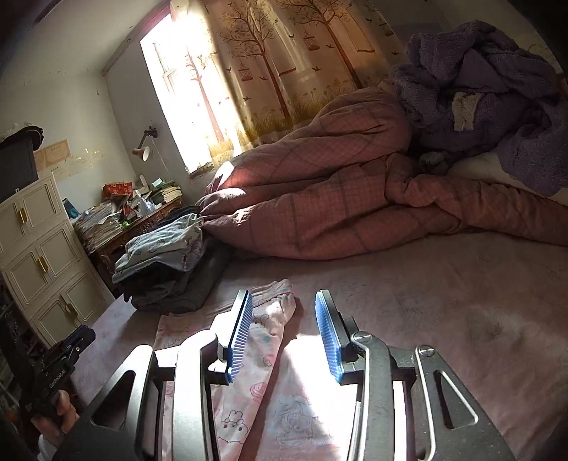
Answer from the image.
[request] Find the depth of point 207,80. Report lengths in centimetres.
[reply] That's 110.7 centimetres.
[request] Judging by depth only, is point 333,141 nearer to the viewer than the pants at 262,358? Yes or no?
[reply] no
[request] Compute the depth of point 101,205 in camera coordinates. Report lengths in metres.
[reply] I'd estimate 1.143 metres.
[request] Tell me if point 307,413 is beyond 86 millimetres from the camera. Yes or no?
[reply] yes
